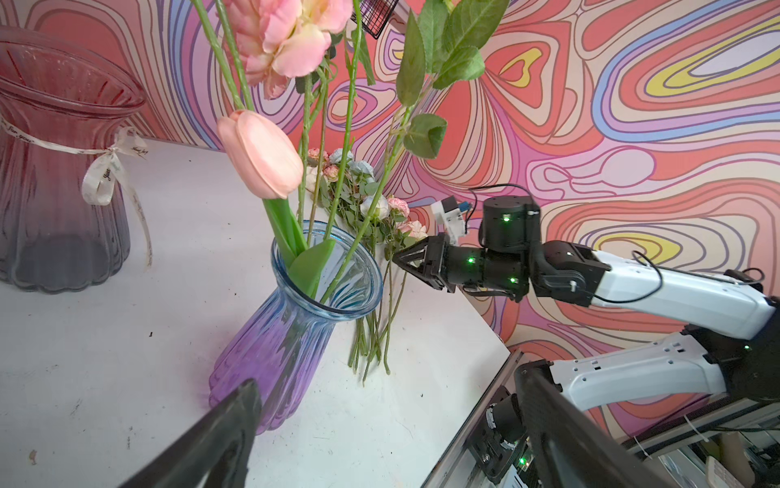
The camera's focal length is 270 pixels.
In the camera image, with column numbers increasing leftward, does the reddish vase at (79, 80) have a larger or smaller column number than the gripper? larger
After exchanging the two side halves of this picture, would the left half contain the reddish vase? no
